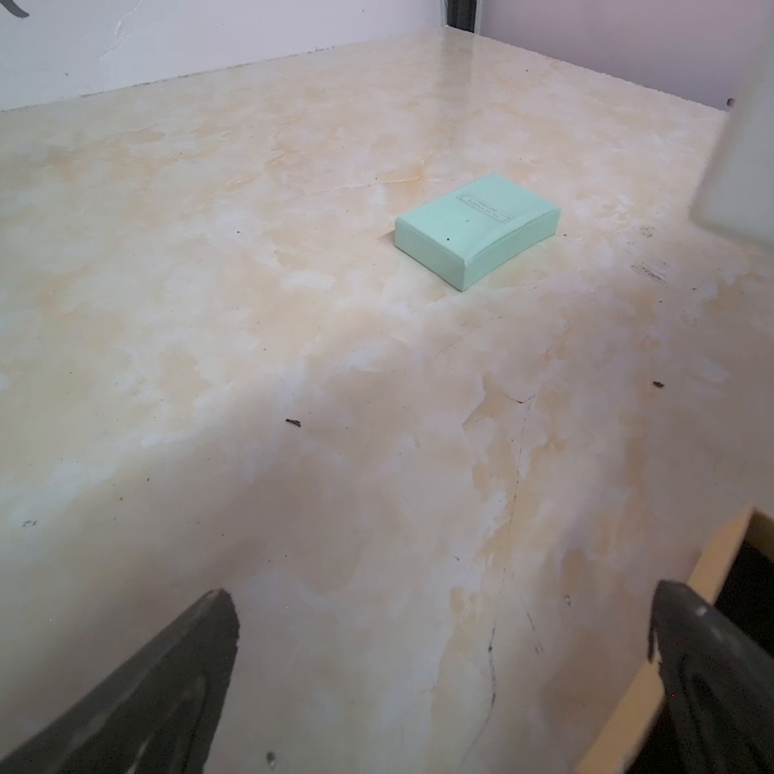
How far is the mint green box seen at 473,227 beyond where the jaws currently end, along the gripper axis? Roughly 6.6 in.
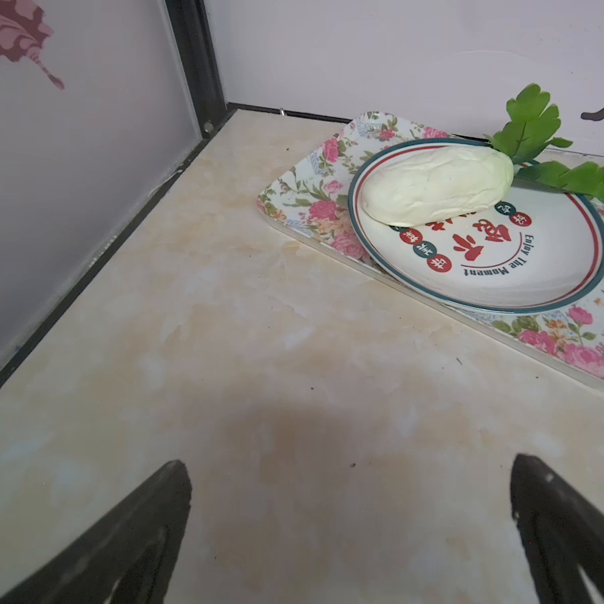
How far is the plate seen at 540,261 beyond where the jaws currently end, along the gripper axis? Roughly 6.7 in.
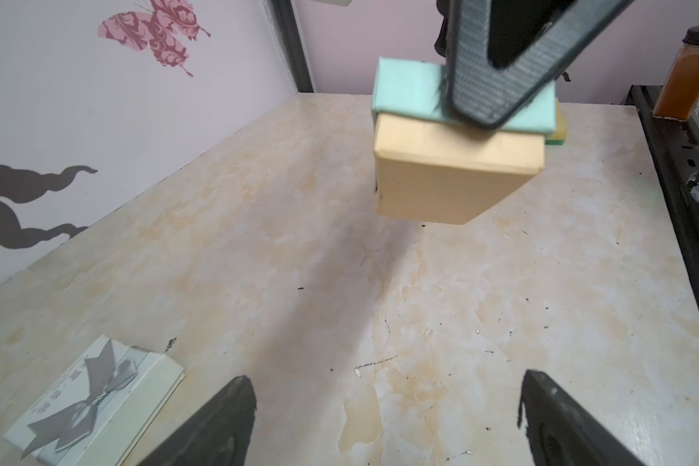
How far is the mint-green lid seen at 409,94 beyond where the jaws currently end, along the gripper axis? Roughly 1.0 in.
